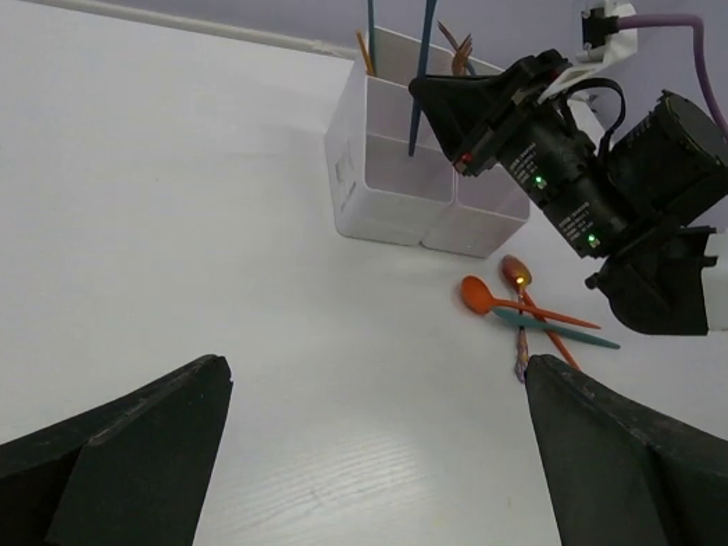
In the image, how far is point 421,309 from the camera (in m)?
0.522

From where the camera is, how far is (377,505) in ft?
1.295

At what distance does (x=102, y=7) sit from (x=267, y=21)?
0.598 ft

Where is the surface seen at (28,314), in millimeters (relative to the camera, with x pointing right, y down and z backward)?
(-229, 29, -382)

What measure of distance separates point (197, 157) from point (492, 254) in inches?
12.80

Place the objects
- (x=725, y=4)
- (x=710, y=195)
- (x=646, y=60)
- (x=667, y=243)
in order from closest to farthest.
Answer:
1. (x=710, y=195)
2. (x=667, y=243)
3. (x=725, y=4)
4. (x=646, y=60)

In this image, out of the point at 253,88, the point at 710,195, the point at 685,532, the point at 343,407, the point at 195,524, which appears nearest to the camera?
the point at 685,532

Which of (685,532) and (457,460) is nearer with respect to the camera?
(685,532)

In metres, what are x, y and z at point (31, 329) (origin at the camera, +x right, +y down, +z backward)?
(-0.224, 0.039, -0.377)

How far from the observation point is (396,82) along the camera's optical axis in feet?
1.800

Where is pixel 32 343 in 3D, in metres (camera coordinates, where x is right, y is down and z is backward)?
(-0.221, 0.048, -0.372)

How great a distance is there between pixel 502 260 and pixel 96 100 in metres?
0.433

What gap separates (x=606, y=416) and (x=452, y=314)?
44.5cm

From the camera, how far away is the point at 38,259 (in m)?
0.408

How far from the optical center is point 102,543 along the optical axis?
0.289 ft

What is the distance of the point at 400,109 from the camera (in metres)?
0.519

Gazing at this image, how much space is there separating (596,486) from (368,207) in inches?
16.57

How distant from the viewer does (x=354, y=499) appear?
391 mm

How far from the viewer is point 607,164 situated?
0.369 meters

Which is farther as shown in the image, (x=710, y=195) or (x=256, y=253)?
(x=256, y=253)

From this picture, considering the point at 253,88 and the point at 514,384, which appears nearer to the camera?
the point at 514,384

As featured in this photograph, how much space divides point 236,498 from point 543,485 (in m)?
0.266

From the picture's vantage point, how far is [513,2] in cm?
76.3
